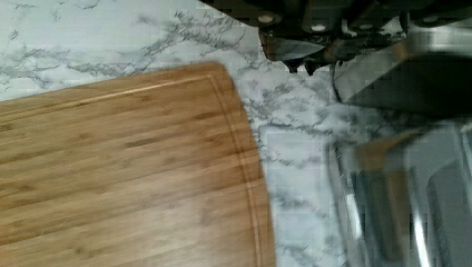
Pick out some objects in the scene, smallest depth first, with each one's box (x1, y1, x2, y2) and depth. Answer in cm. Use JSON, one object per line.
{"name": "stainless steel container", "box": [328, 122, 472, 267], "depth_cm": 22.8}
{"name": "stainless steel container", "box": [334, 20, 472, 116], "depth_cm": 33.5}
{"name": "wooden cutting board", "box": [0, 63, 275, 267], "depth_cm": 40.5}

